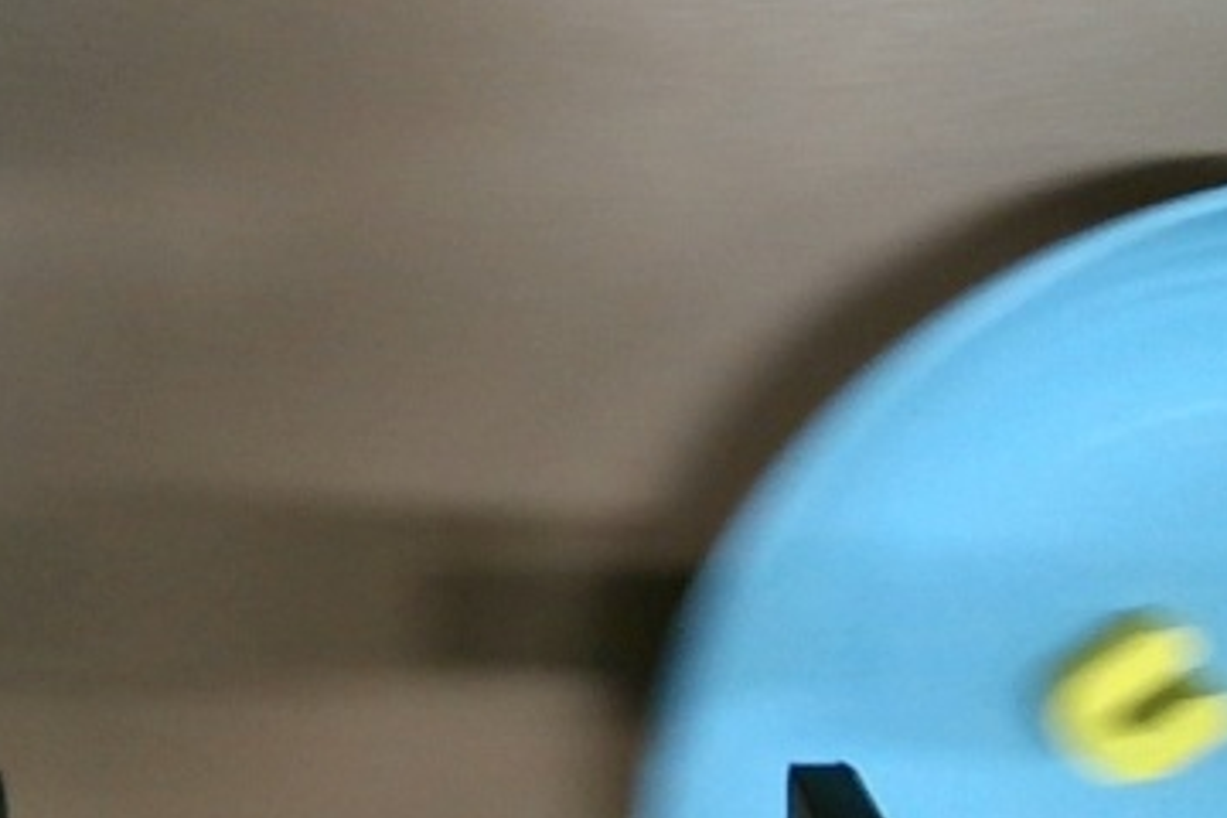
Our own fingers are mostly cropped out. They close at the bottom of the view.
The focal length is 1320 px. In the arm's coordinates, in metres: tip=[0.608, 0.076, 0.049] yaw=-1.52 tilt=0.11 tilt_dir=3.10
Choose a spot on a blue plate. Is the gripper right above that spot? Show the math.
Blue plate: at (1129, 427)
Where the gripper would land: (421, 600)
Error right in the picture ≈ 0.112 m
Error up in the picture ≈ 0.029 m
Picture right, in the arm's axes = (cos(yaw), sin(yaw)) = (cos(-1.52), sin(-1.52)) = (0.051, -0.999)
Picture up, in the arm's axes = (-sin(yaw), cos(yaw)) = (0.999, 0.051)
Move = error right × picture right + error up × picture up = 0.112 × (0.051, -0.999) + 0.029 × (0.999, 0.051) = (0.035, -0.110) m
Goal = tip + move = (0.608, 0.076) + (0.035, -0.110) = (0.643, -0.034) m
Length of the move = √(0.035² + (-0.110)²) = 0.115 m
Lined up (within 0.02 m)? 0.115 ≥ 0.02, so no
